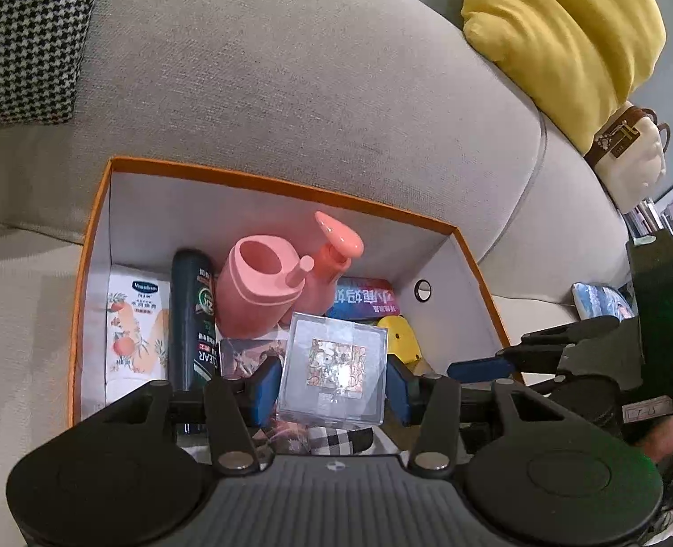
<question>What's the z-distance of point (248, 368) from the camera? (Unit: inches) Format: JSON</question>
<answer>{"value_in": 8.6}</answer>
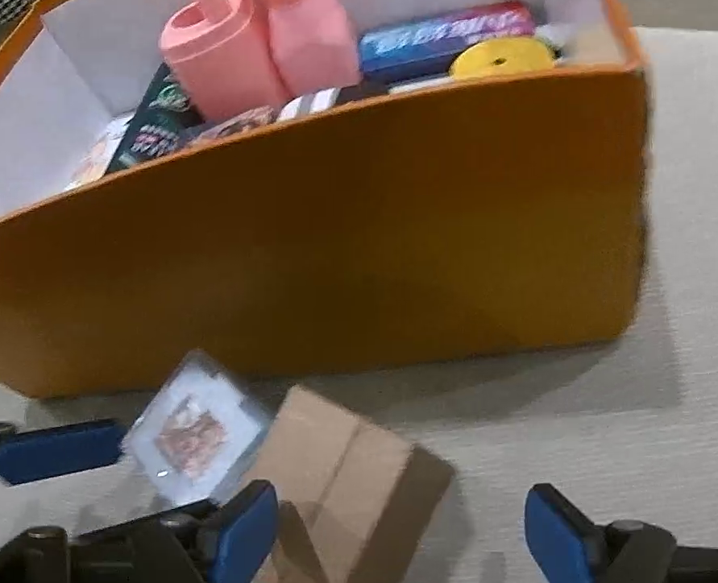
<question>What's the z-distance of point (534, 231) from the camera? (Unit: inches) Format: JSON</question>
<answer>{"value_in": 6.2}</answer>
